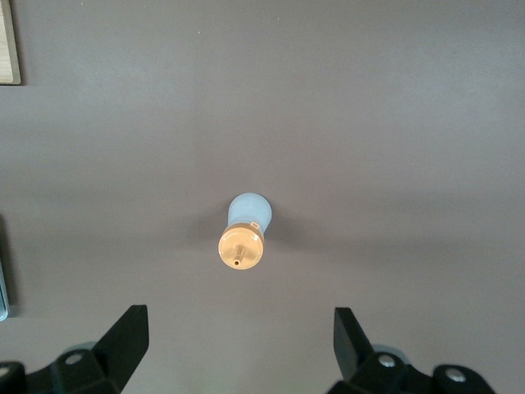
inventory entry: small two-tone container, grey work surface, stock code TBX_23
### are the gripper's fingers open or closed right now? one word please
open

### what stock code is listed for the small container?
the stock code listed is TBX_23.

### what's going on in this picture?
a small bottle-like item with a pale blue body and an orange-yellow top sits on a plain grey surface, with two black gripper fingers at the bottom and bits of other things at the left edge.

### Give the straight-line distance between the bottle near (x=244, y=229) and the tool tip.
201 millimetres

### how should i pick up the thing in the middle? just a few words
gently, gripping around its sides

